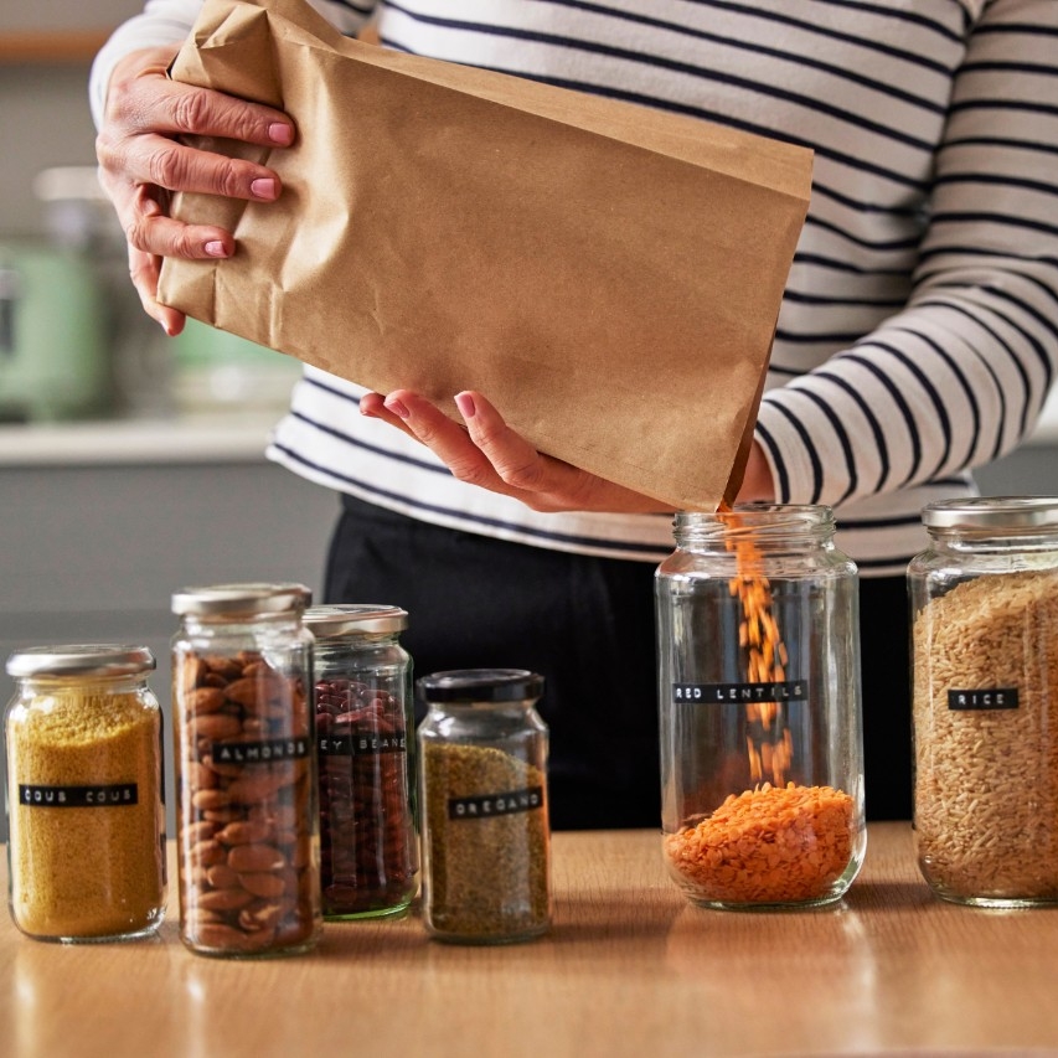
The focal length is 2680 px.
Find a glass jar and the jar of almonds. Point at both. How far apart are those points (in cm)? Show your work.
Glass jar: at (760, 707), depth ≈ 124.5 cm
Jar of almonds: at (244, 770), depth ≈ 114.6 cm
Offset in the image plane ≈ 22.0 cm
Depth offset = 124.5 - 114.6 = 9.9 cm
Distance = sqrt(offset in the image plane^2 + depth offset^2) = sqrt(22.0^2 + 9.9^2) = 24.1 cm
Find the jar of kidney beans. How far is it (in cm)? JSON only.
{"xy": [364, 762], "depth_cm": 122.5}
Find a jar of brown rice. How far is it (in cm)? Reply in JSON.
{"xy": [1007, 700], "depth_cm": 120.5}
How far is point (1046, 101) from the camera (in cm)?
149.2
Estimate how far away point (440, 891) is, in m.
1.182
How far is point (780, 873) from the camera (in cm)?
122.6
